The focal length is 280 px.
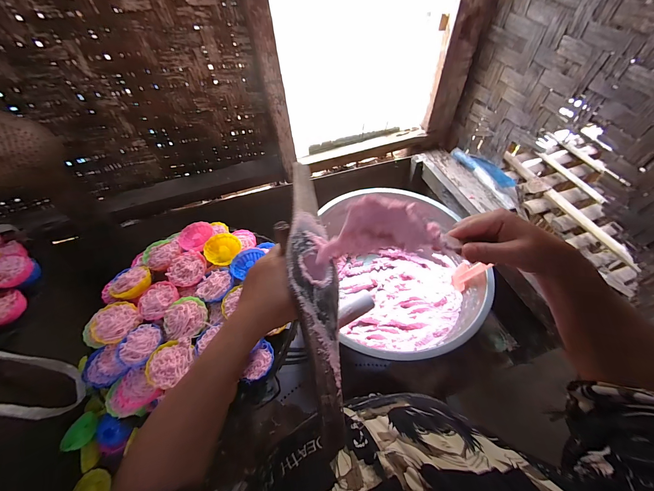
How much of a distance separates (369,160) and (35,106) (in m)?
0.866

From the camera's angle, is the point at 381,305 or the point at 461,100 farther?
the point at 461,100

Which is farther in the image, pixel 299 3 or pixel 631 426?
pixel 299 3

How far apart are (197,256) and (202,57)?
457 mm

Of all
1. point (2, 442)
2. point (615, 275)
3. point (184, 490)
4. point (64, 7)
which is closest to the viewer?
point (184, 490)

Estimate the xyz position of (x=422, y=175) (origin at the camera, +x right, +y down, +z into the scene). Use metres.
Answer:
(0.266, -0.195, 0.777)

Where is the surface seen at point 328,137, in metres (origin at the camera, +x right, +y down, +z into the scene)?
(0.003, -0.322, 0.828)

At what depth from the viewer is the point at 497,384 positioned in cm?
79.6

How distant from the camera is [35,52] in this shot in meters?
0.524

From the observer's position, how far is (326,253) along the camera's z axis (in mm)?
260

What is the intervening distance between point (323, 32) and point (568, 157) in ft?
2.641

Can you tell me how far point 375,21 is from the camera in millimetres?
717

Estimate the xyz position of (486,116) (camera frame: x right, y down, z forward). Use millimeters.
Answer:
(441, -358, 768)

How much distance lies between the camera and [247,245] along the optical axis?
54.5 cm

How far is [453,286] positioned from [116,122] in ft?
2.941

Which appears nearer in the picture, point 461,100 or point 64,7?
point 64,7

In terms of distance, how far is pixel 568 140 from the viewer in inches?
32.57

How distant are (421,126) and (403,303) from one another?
0.566 m

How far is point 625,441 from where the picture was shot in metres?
0.243

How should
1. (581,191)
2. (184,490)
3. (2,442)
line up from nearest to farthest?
(184,490), (2,442), (581,191)

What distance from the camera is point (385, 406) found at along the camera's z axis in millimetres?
348

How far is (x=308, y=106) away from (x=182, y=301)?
623mm

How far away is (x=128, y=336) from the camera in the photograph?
0.400 metres
